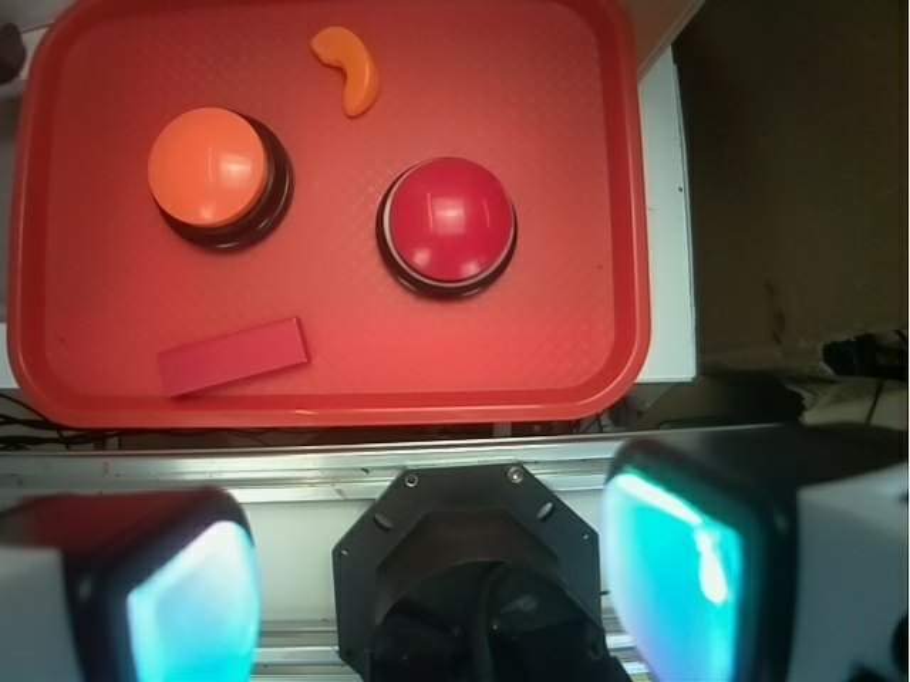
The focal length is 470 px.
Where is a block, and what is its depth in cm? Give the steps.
Pixel: (231, 357)
Endpoints: (161, 376), (302, 339)
Apparent span = sqrt((302 - 161)^2 + (376 - 339)^2) = 146 px
Physical span ≈ 9.0 cm
Depth = focal length * physical span / apparent span = 470 * 9.0 / 146 = 29.0 cm
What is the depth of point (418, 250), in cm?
26.5
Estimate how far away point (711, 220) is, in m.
0.285
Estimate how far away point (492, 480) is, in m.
0.269
